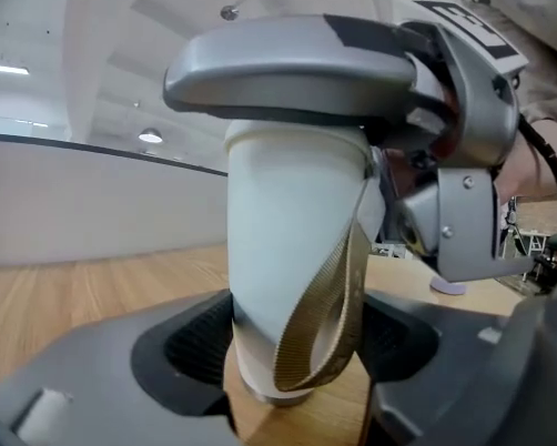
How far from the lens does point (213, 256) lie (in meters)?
0.430

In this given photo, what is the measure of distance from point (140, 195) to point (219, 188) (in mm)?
265

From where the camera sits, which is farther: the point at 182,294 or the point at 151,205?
the point at 151,205

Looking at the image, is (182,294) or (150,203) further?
(150,203)

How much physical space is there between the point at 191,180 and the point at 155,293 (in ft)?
1.204

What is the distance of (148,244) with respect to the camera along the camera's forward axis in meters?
0.398

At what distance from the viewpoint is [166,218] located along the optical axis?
0.438 meters

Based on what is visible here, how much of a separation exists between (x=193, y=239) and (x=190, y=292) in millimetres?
307

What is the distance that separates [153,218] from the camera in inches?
15.96

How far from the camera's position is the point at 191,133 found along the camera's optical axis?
5.479m

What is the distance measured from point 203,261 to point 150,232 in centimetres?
17.9

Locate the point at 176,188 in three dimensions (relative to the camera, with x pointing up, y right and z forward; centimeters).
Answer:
(9.9, -30.1, 45.2)

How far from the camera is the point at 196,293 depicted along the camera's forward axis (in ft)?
0.808

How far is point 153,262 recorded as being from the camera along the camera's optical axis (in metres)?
0.338

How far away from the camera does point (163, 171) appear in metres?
0.411

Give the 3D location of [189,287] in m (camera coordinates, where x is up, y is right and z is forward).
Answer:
(-0.110, -0.150, 0.259)

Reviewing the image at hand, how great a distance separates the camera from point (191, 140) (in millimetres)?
5938

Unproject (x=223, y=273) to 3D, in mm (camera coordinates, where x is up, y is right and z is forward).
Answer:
(-104, -113, 334)

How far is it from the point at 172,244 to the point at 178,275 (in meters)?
0.205

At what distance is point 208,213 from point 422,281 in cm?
63.5
